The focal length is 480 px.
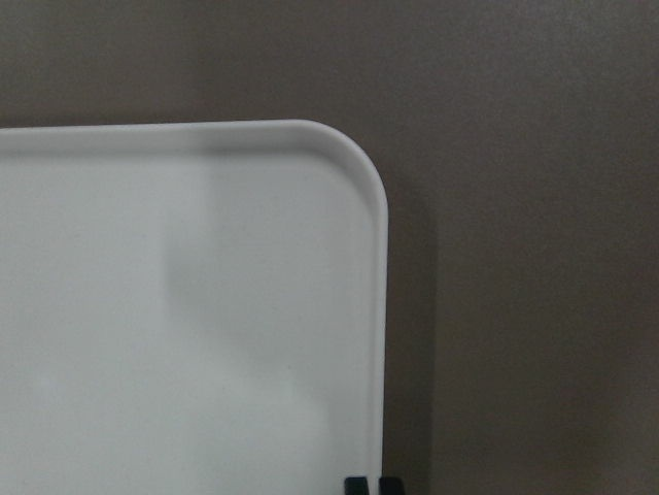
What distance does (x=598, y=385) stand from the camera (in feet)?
0.539

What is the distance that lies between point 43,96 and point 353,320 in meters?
0.169

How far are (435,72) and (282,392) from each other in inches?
5.25

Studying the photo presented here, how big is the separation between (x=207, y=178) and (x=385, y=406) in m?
0.113

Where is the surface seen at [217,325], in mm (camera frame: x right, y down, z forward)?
(-46, 32, 192)

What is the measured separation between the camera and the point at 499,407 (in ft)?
0.564

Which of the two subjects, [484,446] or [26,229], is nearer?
[484,446]

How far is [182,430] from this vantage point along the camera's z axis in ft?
0.639

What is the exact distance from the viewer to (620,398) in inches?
6.41

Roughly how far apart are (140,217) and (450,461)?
0.510ft

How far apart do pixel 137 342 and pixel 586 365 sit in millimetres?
173

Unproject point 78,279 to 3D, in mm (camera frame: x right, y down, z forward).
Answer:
(-108, 15, 204)

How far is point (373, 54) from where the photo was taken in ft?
0.581

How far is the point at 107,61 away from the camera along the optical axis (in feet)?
0.667

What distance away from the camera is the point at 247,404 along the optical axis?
18.9 centimetres

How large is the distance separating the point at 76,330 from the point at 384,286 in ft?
0.439

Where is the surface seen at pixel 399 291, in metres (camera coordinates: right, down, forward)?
(0.025, 0.017, 0.178)

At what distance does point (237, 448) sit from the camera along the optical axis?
19.0 centimetres

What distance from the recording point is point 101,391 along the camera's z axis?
0.662 feet

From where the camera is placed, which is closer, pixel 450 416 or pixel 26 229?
pixel 450 416

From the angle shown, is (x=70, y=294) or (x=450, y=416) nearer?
(x=450, y=416)
